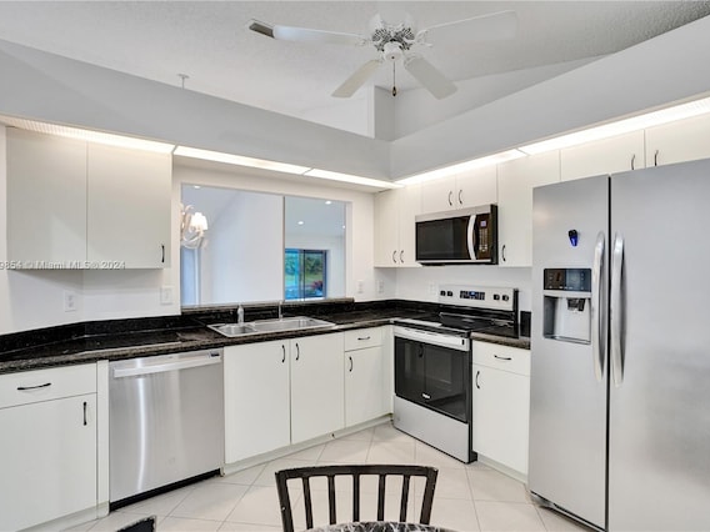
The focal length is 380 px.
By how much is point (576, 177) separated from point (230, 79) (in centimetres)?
272

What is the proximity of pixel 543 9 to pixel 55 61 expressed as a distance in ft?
8.72

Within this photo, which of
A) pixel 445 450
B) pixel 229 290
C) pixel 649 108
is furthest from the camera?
pixel 229 290

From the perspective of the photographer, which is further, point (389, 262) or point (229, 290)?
point (229, 290)

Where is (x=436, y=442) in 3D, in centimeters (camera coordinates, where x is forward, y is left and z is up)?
(286, -62, -133)

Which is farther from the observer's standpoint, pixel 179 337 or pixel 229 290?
pixel 229 290

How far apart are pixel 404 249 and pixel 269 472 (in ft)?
6.94

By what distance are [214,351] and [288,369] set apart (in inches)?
21.5

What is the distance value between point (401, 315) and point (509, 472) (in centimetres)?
151

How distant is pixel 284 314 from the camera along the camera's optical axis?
134 inches

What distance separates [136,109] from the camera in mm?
2230

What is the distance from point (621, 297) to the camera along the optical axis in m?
1.78

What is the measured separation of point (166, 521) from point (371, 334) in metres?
1.79

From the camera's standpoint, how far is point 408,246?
3.54 meters

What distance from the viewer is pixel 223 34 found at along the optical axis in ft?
8.26

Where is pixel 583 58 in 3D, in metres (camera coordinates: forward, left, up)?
(2.65, -1.61, 1.47)

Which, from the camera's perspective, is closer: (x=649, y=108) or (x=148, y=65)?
(x=649, y=108)

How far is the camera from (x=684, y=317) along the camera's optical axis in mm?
1603

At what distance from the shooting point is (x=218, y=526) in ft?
6.75

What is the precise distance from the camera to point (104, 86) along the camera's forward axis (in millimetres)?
2130

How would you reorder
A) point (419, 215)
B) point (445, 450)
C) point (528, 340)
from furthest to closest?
point (419, 215), point (445, 450), point (528, 340)

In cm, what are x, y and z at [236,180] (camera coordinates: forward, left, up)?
(317, 97, 70)

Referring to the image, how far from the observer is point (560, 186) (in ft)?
6.74
